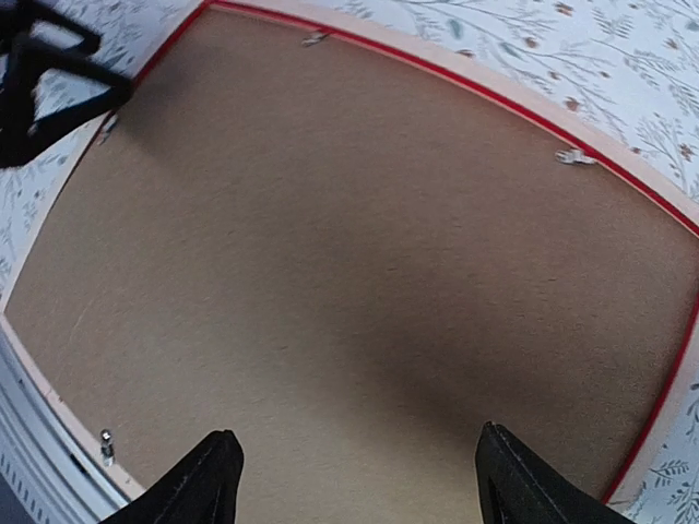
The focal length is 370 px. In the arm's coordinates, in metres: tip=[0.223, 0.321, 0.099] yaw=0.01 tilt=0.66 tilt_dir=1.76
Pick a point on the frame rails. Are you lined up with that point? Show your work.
Frame rails: at (481, 79)
Where the gripper would land if lowered vertically: (377, 404)
Error right in the image ≈ 0.067 m
Error up in the image ≈ 0.170 m
Image right, in the arm's axes = (cos(yaw), sin(yaw)) = (cos(0.01), sin(0.01)) = (1.000, 0.010)
Image up, in the arm's axes = (-sin(yaw), cos(yaw)) = (-0.010, 1.000)
Move = error right × image right + error up × image up = 0.067 × (1.000, 0.010) + 0.170 × (-0.010, 1.000) = (0.065, 0.171) m
New position = tip + move = (0.223, 0.321) + (0.065, 0.171) = (0.288, 0.492) m
Distance to move = √(0.065² + 0.171²) = 0.183 m
Lined up (within 0.02 m)? 0.183 ≥ 0.02, so no
